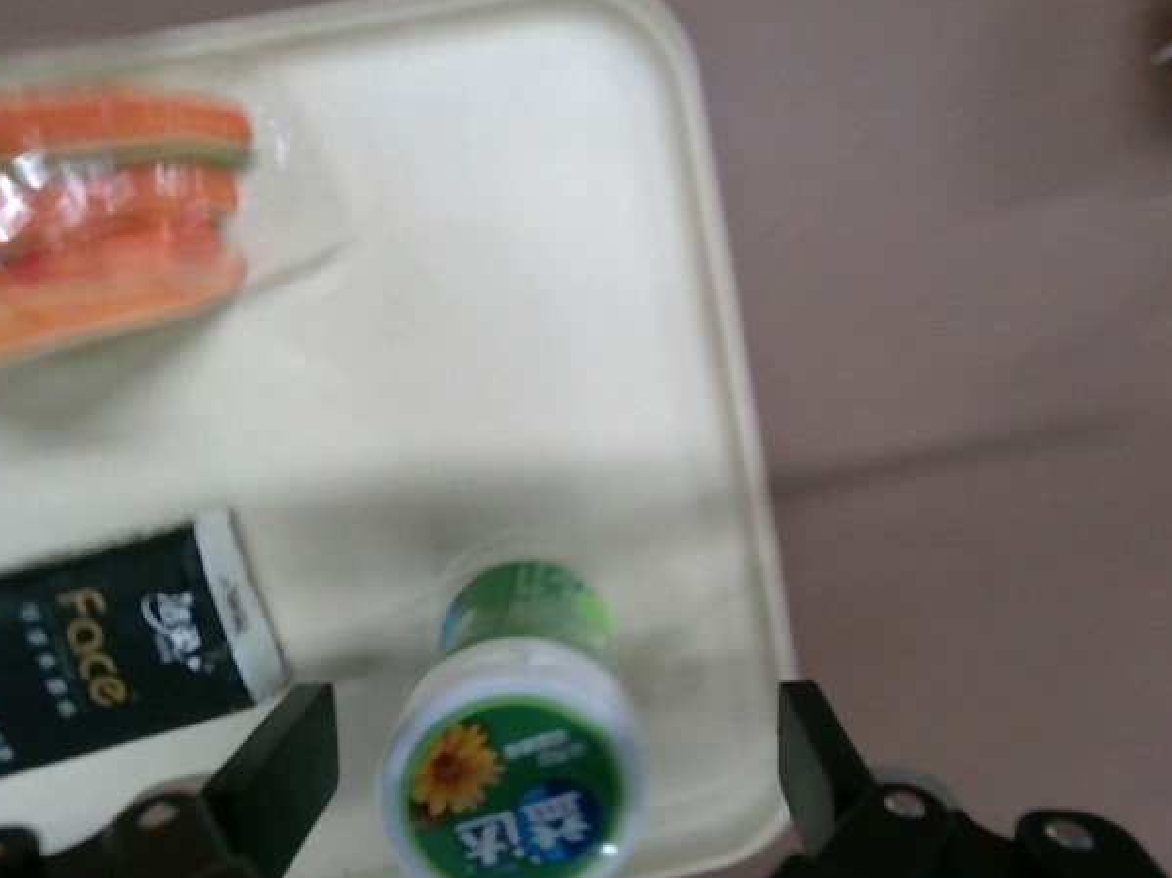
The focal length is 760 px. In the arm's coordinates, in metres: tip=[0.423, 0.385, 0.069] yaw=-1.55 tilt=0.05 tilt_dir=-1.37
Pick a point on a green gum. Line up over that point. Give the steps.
Green gum: at (511, 767)
Where the gripper would land: (563, 689)
Error right in the image ≈ -0.011 m
Error up in the image ≈ -0.016 m
Image right, in the arm's axes = (cos(yaw), sin(yaw)) = (cos(-1.55), sin(-1.55)) = (0.021, -1.000)
Image up, in the arm's axes = (-sin(yaw), cos(yaw)) = (1.000, 0.021)
Move = error right × image right + error up × image up = -0.011 × (0.021, -1.000) + (-0.016) × (1.000, 0.021) = (-0.016, 0.011) m
New position = tip + move = (0.423, 0.385) + (-0.016, 0.011) = (0.407, 0.396) m
Length of the move = √((-0.016)² + 0.011²) = 0.019 m
Lined up before moving (within 0.02 m)? 0.019 < 0.02, so yes
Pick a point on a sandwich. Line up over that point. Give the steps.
Sandwich: at (112, 204)
Where the gripper would land: (563, 689)
Error right in the image ≈ -0.099 m
Error up in the image ≈ 0.104 m
Image right, in the arm's axes = (cos(yaw), sin(yaw)) = (cos(-1.55), sin(-1.55)) = (0.021, -1.000)
Image up, in the arm's axes = (-sin(yaw), cos(yaw)) = (1.000, 0.021)
Move = error right × image right + error up × image up = -0.099 × (0.021, -1.000) + 0.104 × (1.000, 0.021) = (0.102, 0.101) m
New position = tip + move = (0.423, 0.385) + (0.102, 0.101) = (0.525, 0.486) m
Length of the move = √(0.102² + 0.101²) = 0.144 m
Lined up before moving (within 0.02 m)? 0.144 ≥ 0.02, so no
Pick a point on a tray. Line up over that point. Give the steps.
Tray: at (542, 335)
Where the gripper would land: (563, 689)
Error right in the image ≈ -0.005 m
Error up in the image ≈ 0.073 m
Image right, in the arm's axes = (cos(yaw), sin(yaw)) = (cos(-1.55), sin(-1.55)) = (0.021, -1.000)
Image up, in the arm's axes = (-sin(yaw), cos(yaw)) = (1.000, 0.021)
Move = error right × image right + error up × image up = -0.005 × (0.021, -1.000) + 0.073 × (1.000, 0.021) = (0.073, 0.007) m
New position = tip + move = (0.423, 0.385) + (0.073, 0.007) = (0.496, 0.392) m
Length of the move = √(0.073² + 0.007²) = 0.073 m
Lined up before moving (within 0.02 m)? 0.073 ≥ 0.02, so no
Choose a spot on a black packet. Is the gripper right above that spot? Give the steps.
Black packet: at (112, 638)
Where the gripper would land: (563, 689)
Error right in the image ≈ -0.120 m
Error up in the image ≈ -0.005 m, ignoring height (the point only appears above the landing spot because of the viewpoint)
Image right, in the arm's axes = (cos(yaw), sin(yaw)) = (cos(-1.55), sin(-1.55)) = (0.021, -1.000)
Image up, in the arm's axes = (-sin(yaw), cos(yaw)) = (1.000, 0.021)
Move = error right × image right + error up × image up = -0.120 × (0.021, -1.000) + (-0.005) × (1.000, 0.021) = (-0.008, 0.120) m
New position = tip + move = (0.423, 0.385) + (-0.008, 0.120) = (0.415, 0.505) m
Length of the move = √((-0.008)² + 0.120²) = 0.120 m
Lined up (within 0.02 m)? 0.120 ≥ 0.02, so no
